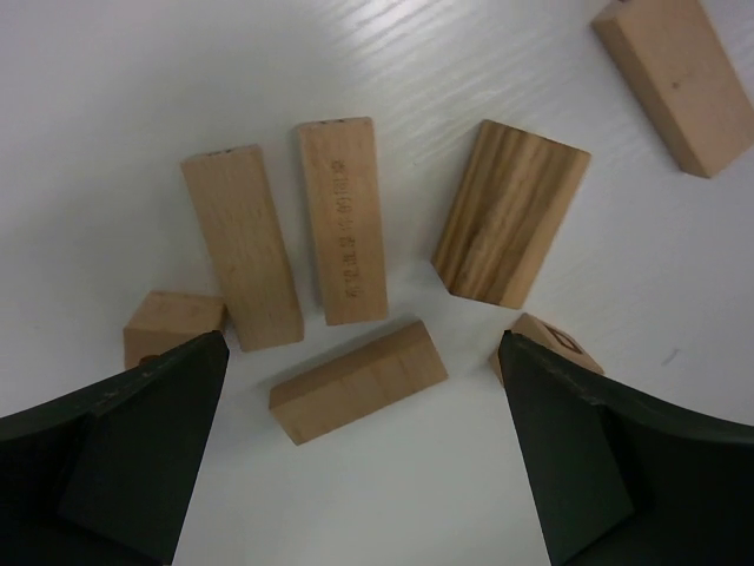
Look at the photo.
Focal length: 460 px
Counting objects from the left edge of the photo, would the lettered block at (338, 153) be counted before the dark-grained wood block at (522, 177)?

yes

After a 180-degree roll of the camera about its lens axis, is the dark-grained wood block at (522, 177) pictured to the left or right of the lettered block at (338, 153)?

left

